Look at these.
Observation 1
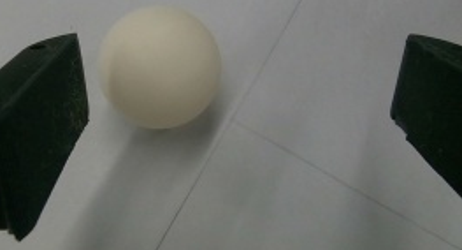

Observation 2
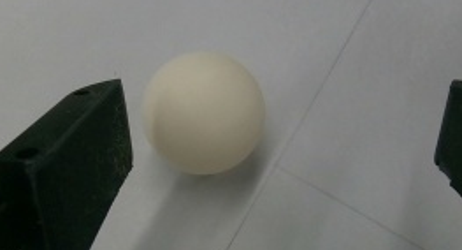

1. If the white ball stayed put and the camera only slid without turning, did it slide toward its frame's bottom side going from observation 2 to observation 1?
yes
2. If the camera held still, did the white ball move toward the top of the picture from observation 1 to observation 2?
no
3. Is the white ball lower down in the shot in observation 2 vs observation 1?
yes
